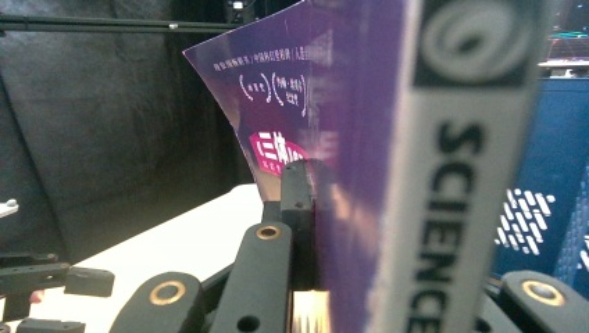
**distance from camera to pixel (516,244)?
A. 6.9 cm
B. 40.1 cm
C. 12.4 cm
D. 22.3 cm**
B. 40.1 cm

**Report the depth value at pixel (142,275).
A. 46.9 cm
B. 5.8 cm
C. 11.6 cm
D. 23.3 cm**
A. 46.9 cm

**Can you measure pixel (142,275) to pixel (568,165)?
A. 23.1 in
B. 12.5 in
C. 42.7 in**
A. 23.1 in

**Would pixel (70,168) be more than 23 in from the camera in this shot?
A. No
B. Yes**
B. Yes

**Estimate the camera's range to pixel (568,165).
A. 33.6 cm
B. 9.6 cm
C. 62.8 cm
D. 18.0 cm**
A. 33.6 cm

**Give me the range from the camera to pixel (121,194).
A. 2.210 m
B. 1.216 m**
B. 1.216 m

